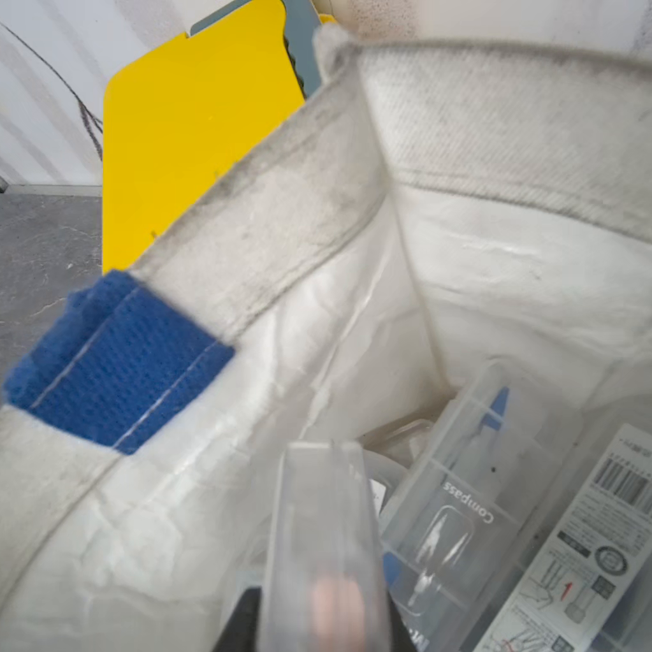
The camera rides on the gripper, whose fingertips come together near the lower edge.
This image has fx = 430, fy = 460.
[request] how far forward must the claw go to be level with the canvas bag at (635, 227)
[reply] 2.2cm.
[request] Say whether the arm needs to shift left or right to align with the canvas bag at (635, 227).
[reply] Right.
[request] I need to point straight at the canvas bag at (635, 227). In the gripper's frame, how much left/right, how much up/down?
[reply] 6.2cm to the right; 7.4cm up.
